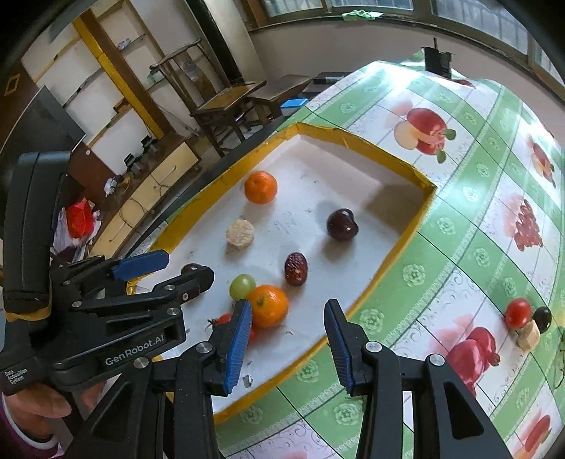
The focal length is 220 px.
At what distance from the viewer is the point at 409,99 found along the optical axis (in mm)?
218

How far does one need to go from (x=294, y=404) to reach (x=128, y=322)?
0.478 feet

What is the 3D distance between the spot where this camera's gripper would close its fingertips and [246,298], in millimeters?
60

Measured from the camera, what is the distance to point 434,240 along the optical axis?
177mm

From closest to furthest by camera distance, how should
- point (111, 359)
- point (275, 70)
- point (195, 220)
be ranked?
point (111, 359) → point (195, 220) → point (275, 70)

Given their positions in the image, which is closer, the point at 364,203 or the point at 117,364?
the point at 117,364

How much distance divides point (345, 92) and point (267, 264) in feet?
0.922

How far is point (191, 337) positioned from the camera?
0.662ft

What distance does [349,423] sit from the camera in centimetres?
13.2

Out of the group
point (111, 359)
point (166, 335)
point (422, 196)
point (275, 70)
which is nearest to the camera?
point (111, 359)

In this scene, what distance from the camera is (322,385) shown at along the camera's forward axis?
15.4 centimetres

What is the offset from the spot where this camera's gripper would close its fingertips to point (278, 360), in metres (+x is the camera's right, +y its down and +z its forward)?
(-0.006, 0.058, 0.042)

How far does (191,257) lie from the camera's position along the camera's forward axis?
241 millimetres

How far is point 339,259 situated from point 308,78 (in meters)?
1.326

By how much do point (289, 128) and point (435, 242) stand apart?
211 millimetres

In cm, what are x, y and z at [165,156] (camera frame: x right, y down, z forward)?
(-88.7, -70.5, 134.2)

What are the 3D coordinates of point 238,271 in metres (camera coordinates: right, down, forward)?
(-0.047, 0.021, 0.218)

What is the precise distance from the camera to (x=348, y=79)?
10.21 inches

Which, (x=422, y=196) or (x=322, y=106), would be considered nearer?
(x=422, y=196)

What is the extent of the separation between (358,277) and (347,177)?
0.375ft

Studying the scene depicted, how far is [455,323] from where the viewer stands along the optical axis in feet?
0.458

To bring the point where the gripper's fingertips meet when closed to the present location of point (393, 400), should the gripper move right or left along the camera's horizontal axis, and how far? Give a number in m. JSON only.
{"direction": "right", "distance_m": 0.032}

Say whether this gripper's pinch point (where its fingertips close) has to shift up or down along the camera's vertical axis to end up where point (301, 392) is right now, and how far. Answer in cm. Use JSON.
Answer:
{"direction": "down", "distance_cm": 8.3}

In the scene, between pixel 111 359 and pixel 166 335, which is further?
pixel 166 335

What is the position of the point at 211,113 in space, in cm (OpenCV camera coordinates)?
(-46.1, -87.3, 112.9)

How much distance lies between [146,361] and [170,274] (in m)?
0.197

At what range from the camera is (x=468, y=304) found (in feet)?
0.464
